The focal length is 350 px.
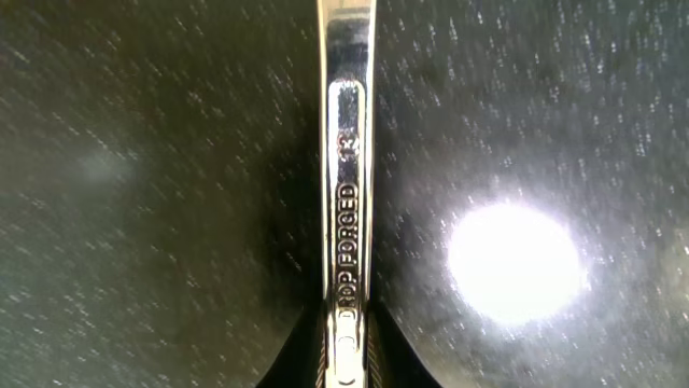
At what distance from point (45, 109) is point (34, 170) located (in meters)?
0.016

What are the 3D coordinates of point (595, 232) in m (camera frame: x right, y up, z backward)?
(0.067, -0.010, -0.089)

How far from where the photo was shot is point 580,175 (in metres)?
0.087

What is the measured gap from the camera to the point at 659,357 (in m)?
0.094

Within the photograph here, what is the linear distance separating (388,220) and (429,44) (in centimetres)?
4.4

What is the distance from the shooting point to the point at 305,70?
7.8cm

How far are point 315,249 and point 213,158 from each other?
0.034m

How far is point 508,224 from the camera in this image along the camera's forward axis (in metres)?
0.090

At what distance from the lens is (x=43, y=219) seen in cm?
9.2

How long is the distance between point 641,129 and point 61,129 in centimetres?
14.5

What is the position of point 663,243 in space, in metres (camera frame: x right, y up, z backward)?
(0.084, -0.012, -0.089)

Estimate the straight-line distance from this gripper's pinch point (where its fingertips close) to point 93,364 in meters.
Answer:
0.072

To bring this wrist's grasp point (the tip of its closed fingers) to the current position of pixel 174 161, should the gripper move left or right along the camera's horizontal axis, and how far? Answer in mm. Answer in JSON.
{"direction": "left", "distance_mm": 42}

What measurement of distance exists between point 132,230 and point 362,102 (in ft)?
0.224

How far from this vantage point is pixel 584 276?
0.091 meters

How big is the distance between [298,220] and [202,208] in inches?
1.02

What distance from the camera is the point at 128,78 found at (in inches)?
3.36

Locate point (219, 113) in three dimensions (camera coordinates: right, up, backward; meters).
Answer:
(-0.029, 0.020, -0.086)

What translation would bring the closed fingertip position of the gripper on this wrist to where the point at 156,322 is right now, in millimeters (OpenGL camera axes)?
(-51, 0, 0)

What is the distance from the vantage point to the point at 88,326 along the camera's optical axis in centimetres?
9.8

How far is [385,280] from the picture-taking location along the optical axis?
3.62 inches
